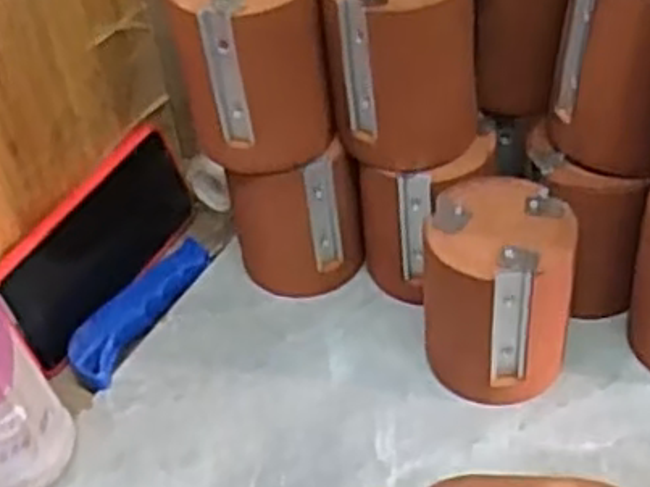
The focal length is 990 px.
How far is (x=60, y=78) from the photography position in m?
0.576

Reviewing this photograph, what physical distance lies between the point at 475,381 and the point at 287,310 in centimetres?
13.1

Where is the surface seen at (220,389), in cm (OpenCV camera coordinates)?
(-6.0, 8.3, 57.0)

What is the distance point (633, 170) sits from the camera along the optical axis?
0.507 m

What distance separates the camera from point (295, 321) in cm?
60.3

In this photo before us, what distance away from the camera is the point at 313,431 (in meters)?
0.545

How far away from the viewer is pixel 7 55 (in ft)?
1.746

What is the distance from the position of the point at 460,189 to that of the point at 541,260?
65mm

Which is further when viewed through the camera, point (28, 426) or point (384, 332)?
point (384, 332)

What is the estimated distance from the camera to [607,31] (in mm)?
478

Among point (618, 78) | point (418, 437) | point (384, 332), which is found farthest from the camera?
point (384, 332)

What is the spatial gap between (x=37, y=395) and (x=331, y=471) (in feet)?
0.514

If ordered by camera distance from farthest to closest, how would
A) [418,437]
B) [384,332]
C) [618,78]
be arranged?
1. [384,332]
2. [418,437]
3. [618,78]

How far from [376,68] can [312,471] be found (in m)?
0.214

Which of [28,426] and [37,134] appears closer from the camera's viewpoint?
[28,426]

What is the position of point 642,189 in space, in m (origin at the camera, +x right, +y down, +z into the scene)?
(0.166, -0.028, 0.511)

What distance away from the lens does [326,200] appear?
0.577 metres

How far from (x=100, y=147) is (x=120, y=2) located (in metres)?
0.090

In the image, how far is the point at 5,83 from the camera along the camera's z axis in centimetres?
53.9

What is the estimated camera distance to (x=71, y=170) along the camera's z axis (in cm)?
60.7

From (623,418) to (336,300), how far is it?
0.183 meters

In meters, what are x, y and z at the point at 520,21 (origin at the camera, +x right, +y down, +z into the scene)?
(0.105, -0.119, 0.525)
